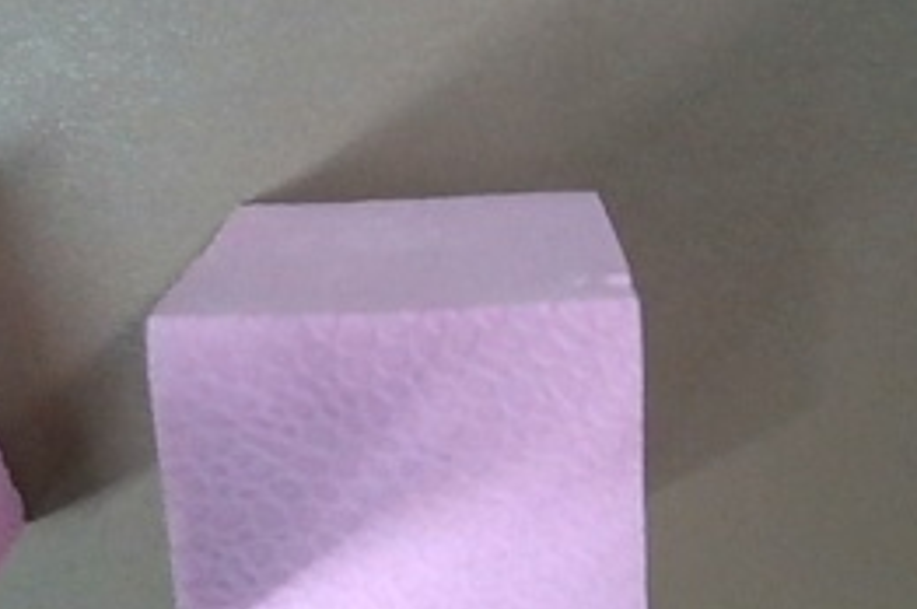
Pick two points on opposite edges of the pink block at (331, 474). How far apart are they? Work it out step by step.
Physical size: about 6.0 cm
Opposite edges: (163, 486), (641, 452)
Apparent size = sqrt((641 - 163)^2 + (486 - 452)^2) = 479 px
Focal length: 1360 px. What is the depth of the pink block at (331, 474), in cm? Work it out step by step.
Depth = focal length * physical size / apparent size = 1360 * 6.0 / 479 = 17.0 cm
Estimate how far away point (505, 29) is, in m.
0.221
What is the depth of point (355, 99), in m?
0.222
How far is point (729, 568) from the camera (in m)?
0.246
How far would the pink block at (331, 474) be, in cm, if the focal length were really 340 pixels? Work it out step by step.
Depth = focal length * physical size / apparent size = 340 * 6.0 / 479 = 4.3 cm
